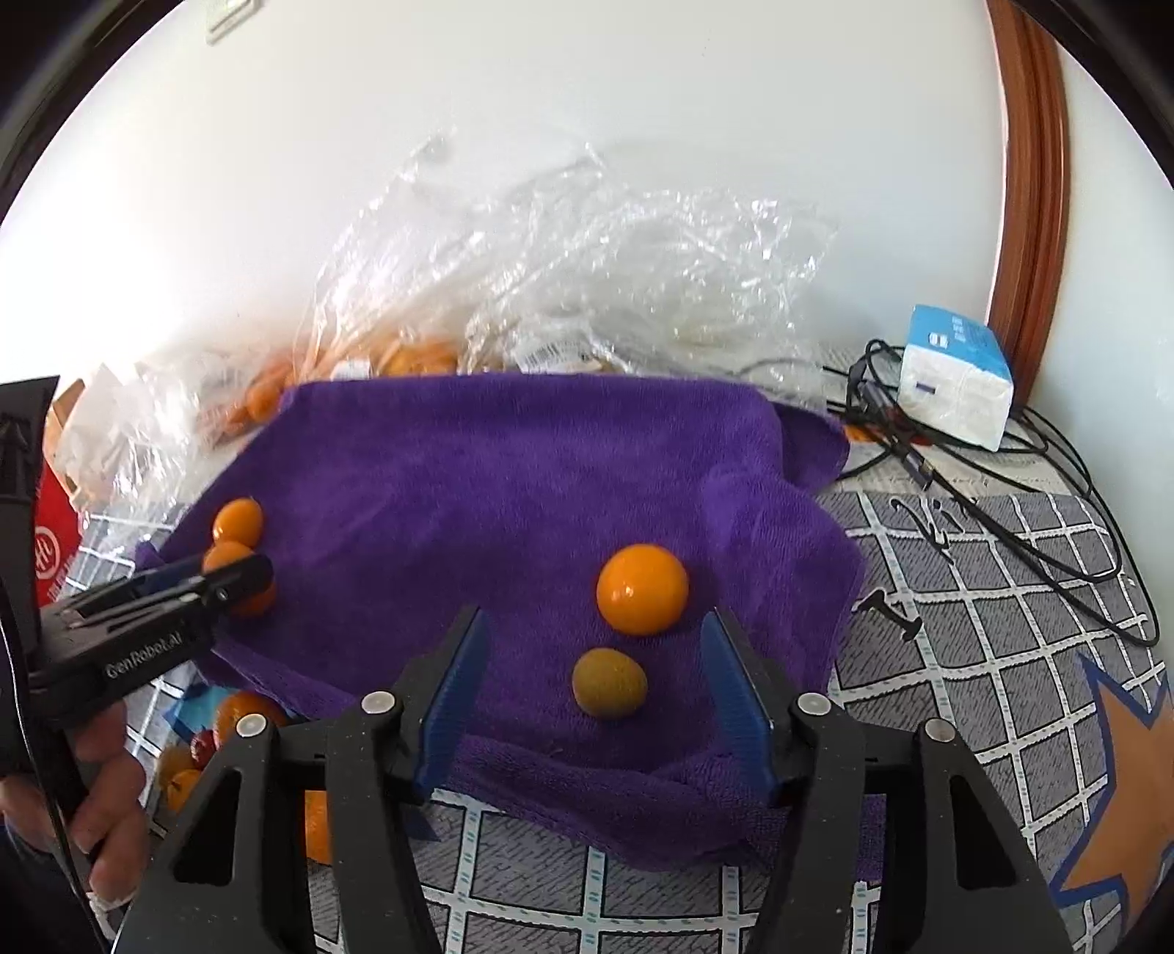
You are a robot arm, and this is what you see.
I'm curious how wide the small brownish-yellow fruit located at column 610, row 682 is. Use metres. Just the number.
0.025
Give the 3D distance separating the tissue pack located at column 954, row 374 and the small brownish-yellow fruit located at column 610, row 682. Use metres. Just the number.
0.289
